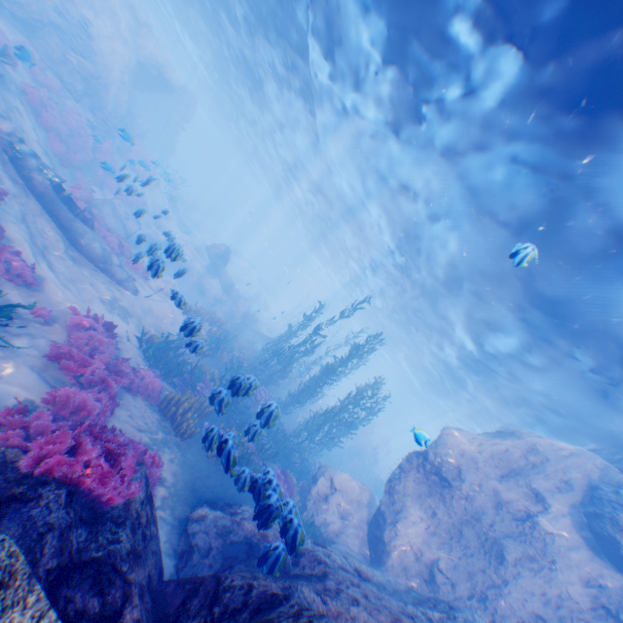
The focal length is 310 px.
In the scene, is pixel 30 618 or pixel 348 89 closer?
pixel 30 618

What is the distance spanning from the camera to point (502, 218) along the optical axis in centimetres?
1066

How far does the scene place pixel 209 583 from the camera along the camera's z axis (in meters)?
3.91

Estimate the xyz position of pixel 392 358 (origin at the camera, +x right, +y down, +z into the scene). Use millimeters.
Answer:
(12965, 7531, 49688)

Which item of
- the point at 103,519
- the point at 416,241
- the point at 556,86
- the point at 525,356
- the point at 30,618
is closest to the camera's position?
the point at 30,618

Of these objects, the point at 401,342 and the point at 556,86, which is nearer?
the point at 556,86

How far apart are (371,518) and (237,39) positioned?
28691mm

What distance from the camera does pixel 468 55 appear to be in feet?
26.6

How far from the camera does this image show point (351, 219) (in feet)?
79.6

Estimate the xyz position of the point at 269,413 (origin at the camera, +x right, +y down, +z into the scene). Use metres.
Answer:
(-1.02, 2.45, 7.49)

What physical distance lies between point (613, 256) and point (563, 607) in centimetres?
911

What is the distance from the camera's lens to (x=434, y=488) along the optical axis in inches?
432

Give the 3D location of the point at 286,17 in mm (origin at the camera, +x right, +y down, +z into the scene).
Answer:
(-1141, -13530, 14312)

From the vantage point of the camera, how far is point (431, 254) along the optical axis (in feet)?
54.6

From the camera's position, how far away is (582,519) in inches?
378

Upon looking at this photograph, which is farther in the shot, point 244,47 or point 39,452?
point 244,47

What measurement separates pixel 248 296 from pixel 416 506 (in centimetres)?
3615

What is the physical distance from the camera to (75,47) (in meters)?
18.7

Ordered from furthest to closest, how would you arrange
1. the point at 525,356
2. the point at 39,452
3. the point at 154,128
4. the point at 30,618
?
1. the point at 154,128
2. the point at 525,356
3. the point at 39,452
4. the point at 30,618

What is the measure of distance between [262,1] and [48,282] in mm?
16556

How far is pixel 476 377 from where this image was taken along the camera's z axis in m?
22.5

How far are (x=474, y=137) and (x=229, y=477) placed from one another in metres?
12.4

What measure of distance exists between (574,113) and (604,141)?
34.6 inches
